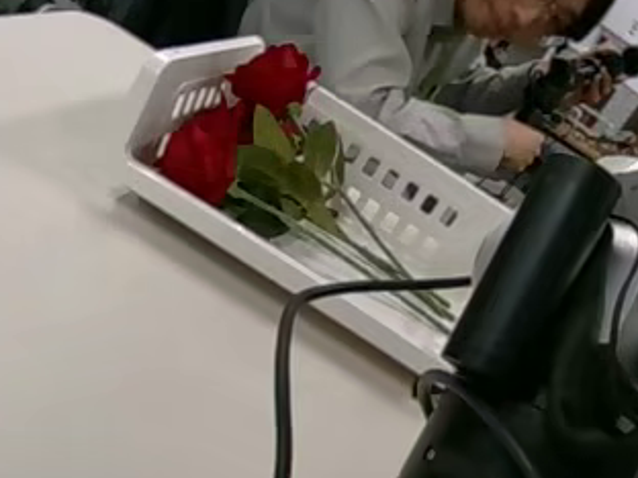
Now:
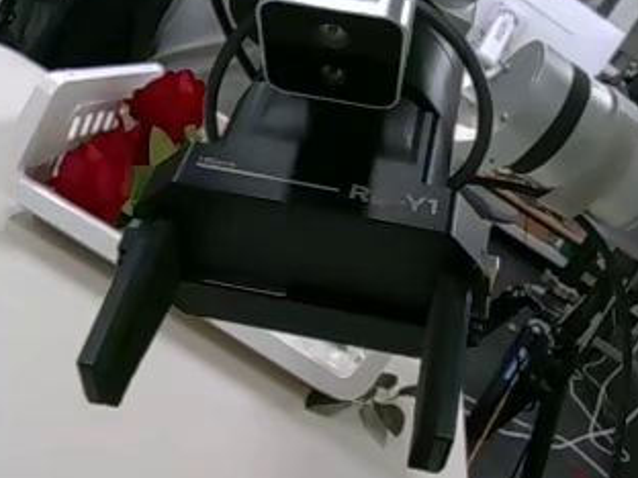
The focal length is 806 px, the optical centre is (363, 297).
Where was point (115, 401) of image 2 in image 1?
moved
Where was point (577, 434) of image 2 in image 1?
out of view
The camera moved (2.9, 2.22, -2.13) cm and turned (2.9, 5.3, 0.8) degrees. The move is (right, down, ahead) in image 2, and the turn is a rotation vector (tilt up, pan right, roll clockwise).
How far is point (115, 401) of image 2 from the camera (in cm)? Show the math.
In image 1: it moved, so can't triangulate
Depth by eye ~ 25.1 cm
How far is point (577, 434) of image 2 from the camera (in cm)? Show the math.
In image 1: out of view, so can't triangulate
Depth by eye ~ 325.5 cm
